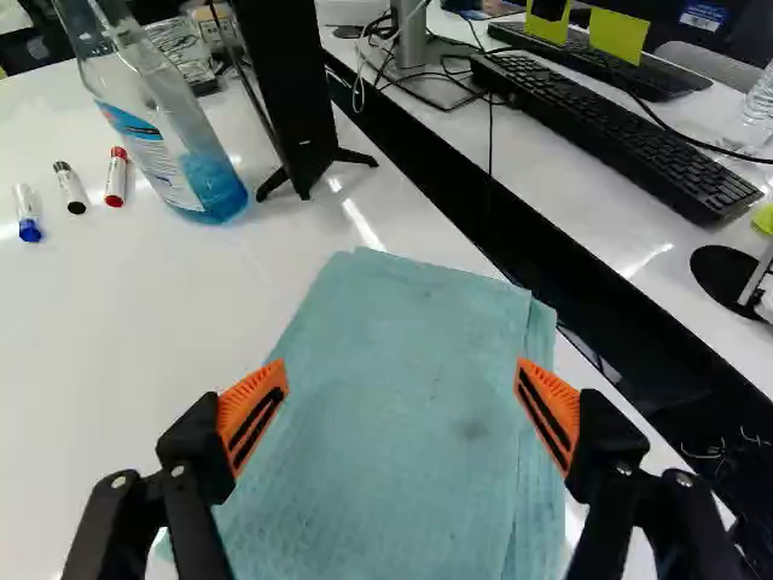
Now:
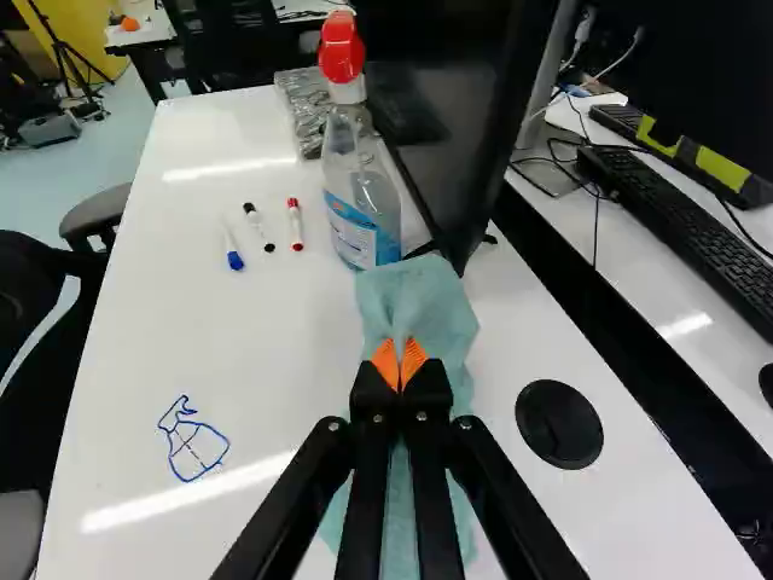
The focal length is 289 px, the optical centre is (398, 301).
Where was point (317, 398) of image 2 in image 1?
[108, 383]
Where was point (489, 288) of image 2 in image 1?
[364, 213]
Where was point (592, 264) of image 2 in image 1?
[487, 171]
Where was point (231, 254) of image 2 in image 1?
[23, 223]
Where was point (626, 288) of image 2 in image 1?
[527, 191]
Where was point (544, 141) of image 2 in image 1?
[435, 58]
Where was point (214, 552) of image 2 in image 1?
out of view
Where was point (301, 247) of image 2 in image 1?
[119, 200]
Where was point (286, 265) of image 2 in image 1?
[100, 225]
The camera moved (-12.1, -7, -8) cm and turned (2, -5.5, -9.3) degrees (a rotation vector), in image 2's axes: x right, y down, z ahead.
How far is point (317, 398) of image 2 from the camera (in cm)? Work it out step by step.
Match in image 1: (108, 383)
Lens distortion: small
With the camera's turn undone = (108, 383) rotated by (-2, 5.5, 9.3) degrees = (148, 344)
Shift in x = 148 − 317 = -169 px
Pixels from centre = 148 − 398 = -250 px
Depth = (focal length × move right − pixels from centre × move ahead) ÷ shift = (289 × (-12.1) − (-250) × (-8)) ÷ (-169) = (-3496.9 − 2000) ÷ (-169) = -5496.9 ÷ (-169) = 32.5 cm
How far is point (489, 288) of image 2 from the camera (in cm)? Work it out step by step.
Match in image 1: (364, 213)
Lens distortion: small
With the camera's turn undone = (364, 213) rotated by (-2, 5.5, 9.3) degrees = (406, 222)
Shift in x = 406 − 489 = -83 px
Pixels from centre = 406 − 398 = 8 px
Depth = (focal length × move right − pixels from centre × move ahead) ÷ shift = (289 × (-12.1) − 8 × (-8)) ÷ (-83) = (-3496.9 − (-64)) ÷ (-83) = -3432.9 ÷ (-83) = 41.4 cm
